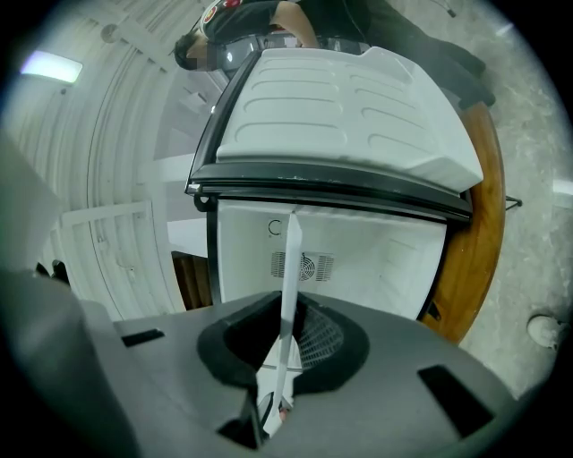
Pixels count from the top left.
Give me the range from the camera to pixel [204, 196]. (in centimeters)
roughly 17.3 cm
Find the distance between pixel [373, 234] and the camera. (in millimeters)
roughly 378 mm
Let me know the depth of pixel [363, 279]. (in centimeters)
roughly 40.9 cm
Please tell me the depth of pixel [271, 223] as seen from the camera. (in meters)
roughly 0.413 m
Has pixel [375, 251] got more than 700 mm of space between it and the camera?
no
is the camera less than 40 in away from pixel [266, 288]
yes
